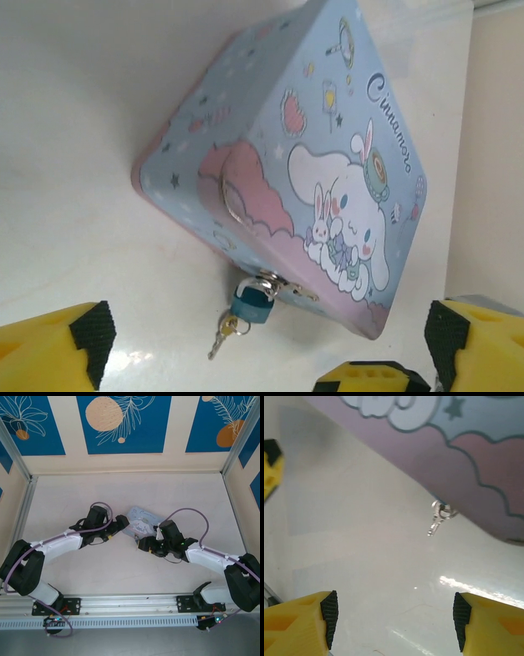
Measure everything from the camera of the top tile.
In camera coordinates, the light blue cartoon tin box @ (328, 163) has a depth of 0.16 m.
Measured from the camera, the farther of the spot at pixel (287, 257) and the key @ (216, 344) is the key @ (216, 344).
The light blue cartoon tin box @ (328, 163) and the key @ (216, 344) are 0.14 m apart.
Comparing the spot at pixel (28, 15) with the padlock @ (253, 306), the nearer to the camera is the spot at pixel (28, 15).
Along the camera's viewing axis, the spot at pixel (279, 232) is 0.13 m out.
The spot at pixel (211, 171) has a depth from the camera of 0.12 m.
